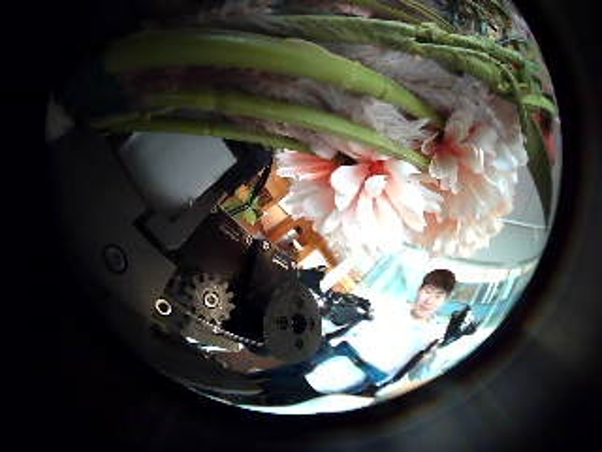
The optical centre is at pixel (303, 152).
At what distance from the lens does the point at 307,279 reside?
1875 millimetres
